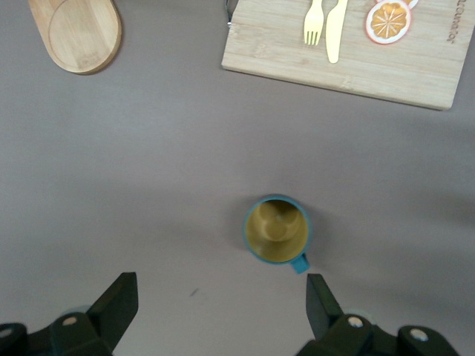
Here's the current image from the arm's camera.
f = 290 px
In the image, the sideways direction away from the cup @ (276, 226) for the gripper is left.
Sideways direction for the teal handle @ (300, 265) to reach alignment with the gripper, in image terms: left.
